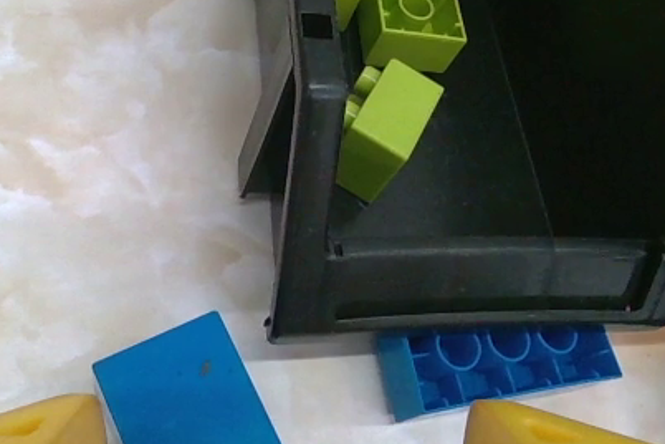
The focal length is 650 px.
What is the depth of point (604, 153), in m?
0.203
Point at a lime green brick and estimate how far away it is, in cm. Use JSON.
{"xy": [411, 20], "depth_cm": 22.2}
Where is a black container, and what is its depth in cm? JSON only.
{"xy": [561, 191], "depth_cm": 22.3}
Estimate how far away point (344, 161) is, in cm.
20.2
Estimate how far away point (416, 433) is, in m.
0.187
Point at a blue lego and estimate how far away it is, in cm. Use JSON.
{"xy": [197, 434], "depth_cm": 14.3}
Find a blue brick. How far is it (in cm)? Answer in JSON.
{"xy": [432, 370], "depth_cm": 17.9}
